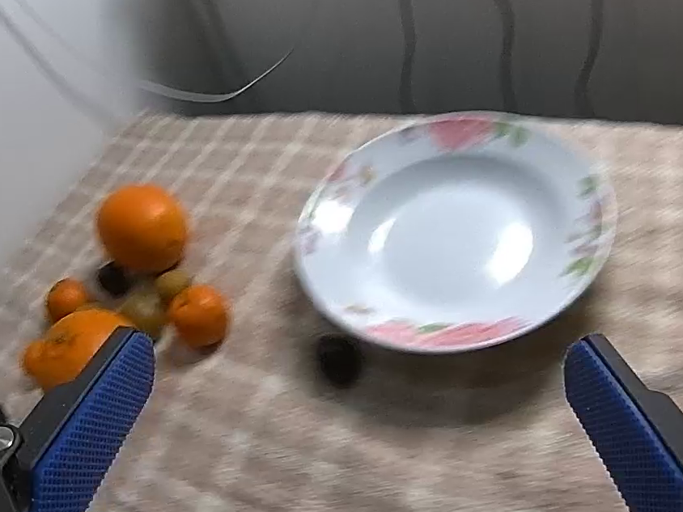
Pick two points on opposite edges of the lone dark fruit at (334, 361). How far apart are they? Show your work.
Real span ~ 2.6 cm
Edges: (315, 361), (364, 361)
Apparent span = 364 - 315 = 49 px
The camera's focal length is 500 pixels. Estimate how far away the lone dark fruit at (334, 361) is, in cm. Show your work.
Depth = focal length * real span / apparent span = 500 * 2.6 / 49 = 26.5 cm
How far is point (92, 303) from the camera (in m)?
0.319
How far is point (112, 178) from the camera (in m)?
0.473
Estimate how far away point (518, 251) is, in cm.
27.5
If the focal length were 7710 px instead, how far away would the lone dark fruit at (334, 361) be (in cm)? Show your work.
Depth = focal length * real span / apparent span = 7710 * 2.6 / 49 = 409.1 cm
